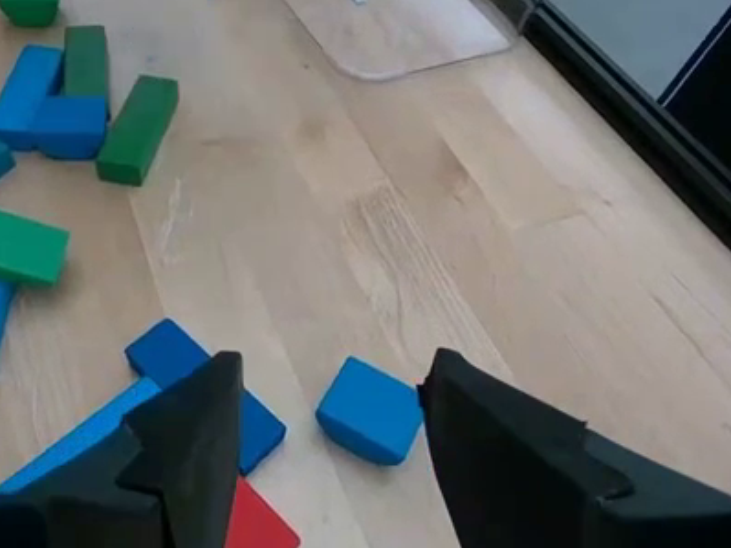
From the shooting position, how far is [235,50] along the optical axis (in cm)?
38.5

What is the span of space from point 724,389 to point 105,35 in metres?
0.39

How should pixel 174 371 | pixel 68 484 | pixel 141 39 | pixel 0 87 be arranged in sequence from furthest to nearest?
pixel 141 39 → pixel 0 87 → pixel 174 371 → pixel 68 484

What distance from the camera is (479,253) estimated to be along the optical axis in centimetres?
32.1

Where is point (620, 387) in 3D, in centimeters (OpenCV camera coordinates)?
(11.5, 5.2, 29.0)

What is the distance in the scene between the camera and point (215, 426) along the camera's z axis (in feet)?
0.25

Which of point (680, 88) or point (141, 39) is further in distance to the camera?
point (680, 88)

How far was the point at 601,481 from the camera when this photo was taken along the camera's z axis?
6.6 centimetres

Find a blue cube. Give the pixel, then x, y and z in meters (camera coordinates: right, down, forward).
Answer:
(370,407), at (0.001, 0.053, 0.238)

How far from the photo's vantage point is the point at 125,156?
0.30 meters

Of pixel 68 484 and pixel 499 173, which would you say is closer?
pixel 68 484

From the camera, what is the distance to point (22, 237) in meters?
0.25

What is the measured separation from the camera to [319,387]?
26.0cm

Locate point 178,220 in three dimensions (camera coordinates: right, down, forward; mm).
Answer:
(-97, -28, 297)

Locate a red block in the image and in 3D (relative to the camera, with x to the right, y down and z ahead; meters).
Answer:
(253,539), at (-0.041, 0.097, 0.212)

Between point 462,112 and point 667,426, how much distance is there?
0.21 meters

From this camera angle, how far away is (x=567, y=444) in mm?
74

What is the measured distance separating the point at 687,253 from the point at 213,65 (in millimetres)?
300

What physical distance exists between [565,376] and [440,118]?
17.7 centimetres
